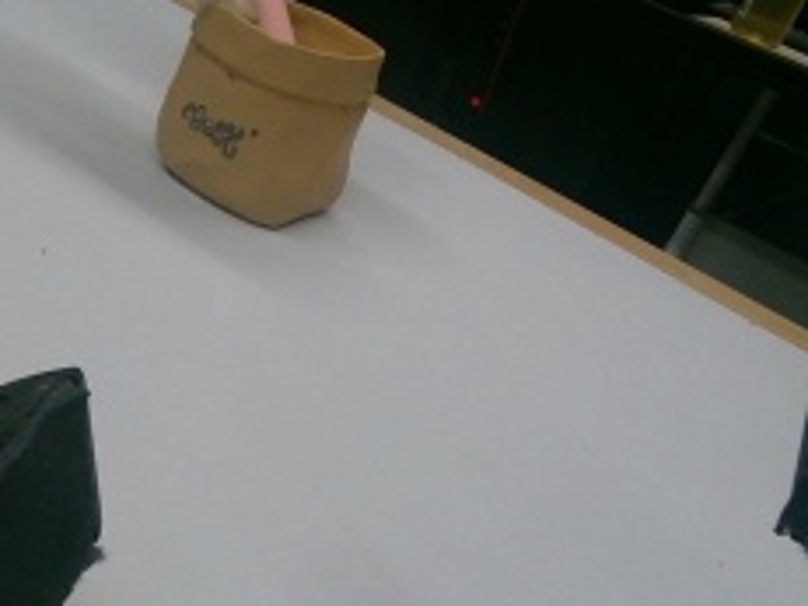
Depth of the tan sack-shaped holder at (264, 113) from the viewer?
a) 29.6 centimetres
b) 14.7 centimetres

a) 29.6 centimetres

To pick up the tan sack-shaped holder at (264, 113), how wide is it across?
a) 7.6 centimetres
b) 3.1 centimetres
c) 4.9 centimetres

a) 7.6 centimetres

